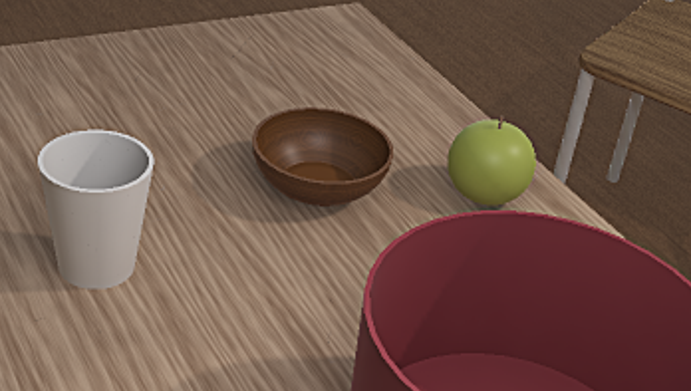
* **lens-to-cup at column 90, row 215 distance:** 717 millimetres.
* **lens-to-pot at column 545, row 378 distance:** 737 millimetres.
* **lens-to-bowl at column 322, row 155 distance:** 918 millimetres.
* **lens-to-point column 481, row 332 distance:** 740 millimetres.
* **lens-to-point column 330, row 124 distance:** 919 millimetres.
